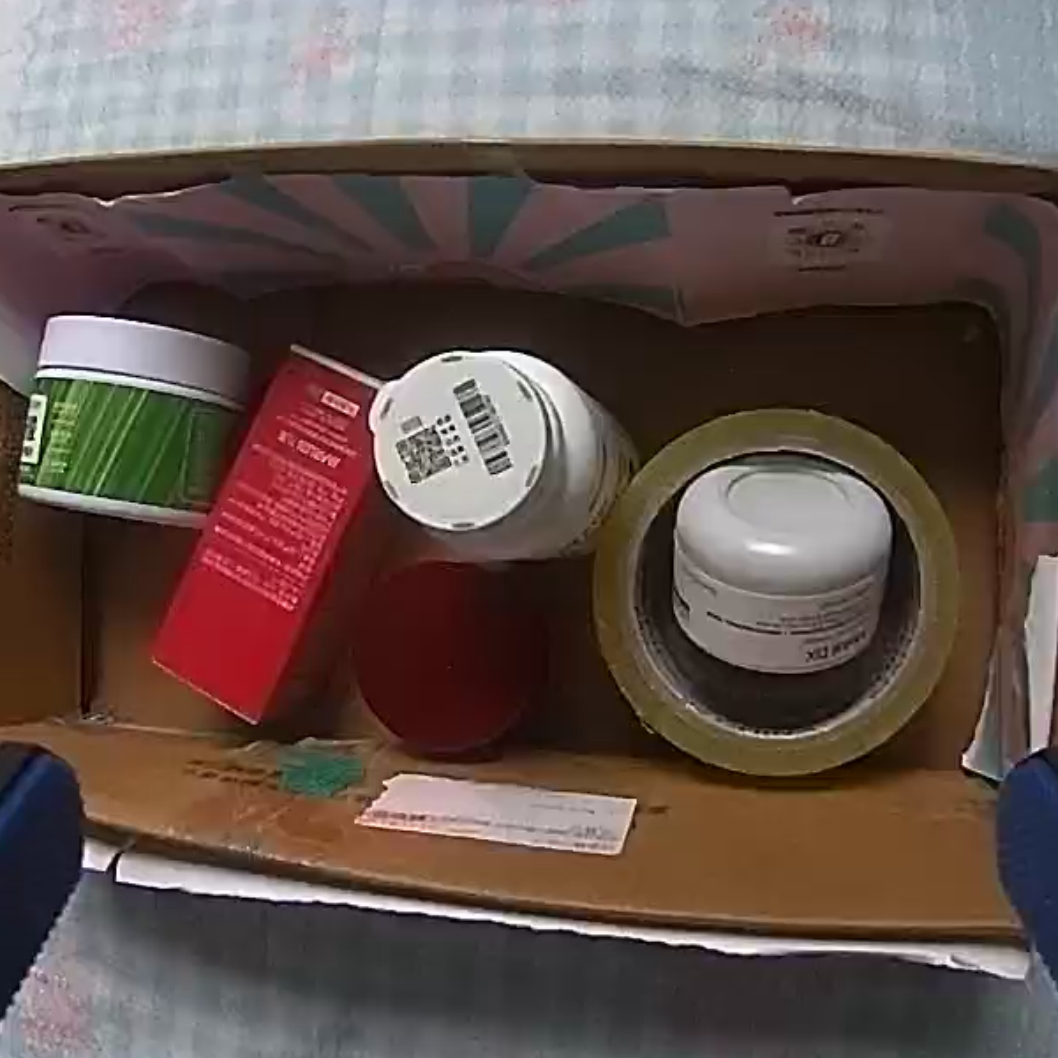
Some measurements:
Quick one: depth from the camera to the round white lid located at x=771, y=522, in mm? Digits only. 259
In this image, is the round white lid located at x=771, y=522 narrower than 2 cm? No.
